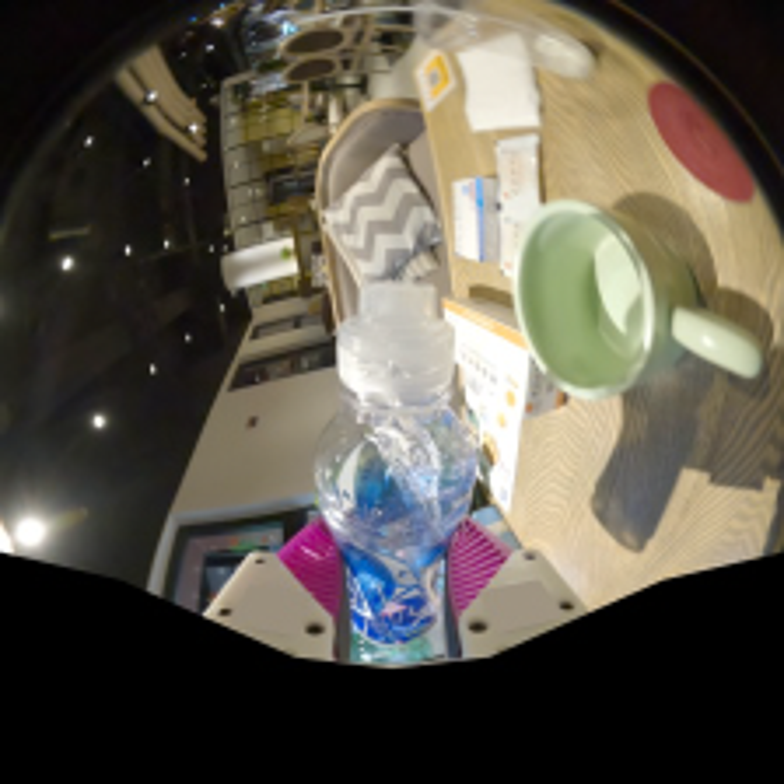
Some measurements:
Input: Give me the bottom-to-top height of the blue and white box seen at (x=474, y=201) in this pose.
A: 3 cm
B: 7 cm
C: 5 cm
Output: A: 3 cm
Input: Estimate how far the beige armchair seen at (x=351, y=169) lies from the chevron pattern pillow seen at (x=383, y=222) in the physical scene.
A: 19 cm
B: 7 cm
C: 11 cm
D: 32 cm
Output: D: 32 cm
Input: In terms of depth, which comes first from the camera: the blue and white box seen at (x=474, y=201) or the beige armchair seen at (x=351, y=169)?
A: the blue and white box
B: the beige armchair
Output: A: the blue and white box
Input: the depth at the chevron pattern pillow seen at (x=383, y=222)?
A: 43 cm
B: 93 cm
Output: B: 93 cm
